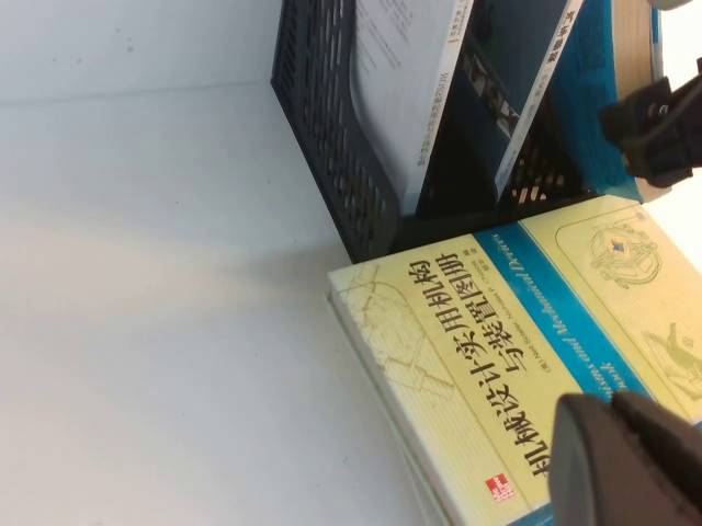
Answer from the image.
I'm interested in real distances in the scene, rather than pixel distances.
Please estimate how far point (x=487, y=132) lies from point (x=239, y=334). Answer: 235 mm.
Find the depth of point (x=511, y=26). Answer: 430 mm.
Is point (x=271, y=167) farther from the camera than point (x=263, y=350), or is it the other way around? Answer: Point (x=271, y=167).
Depth estimate for point (x=644, y=298), please. Answer: 463 mm.
How far is point (x=490, y=123) from me, looking through this camera? Answer: 477 mm.
Depth to point (x=239, y=334), please. Answer: 490 mm.
Please tell me the depth of point (x=487, y=132) as seen from the camera. Answer: 484 mm.
Taking depth into account, what's the distance between point (x=490, y=123) and point (x=263, y=350)? Answer: 233 mm.
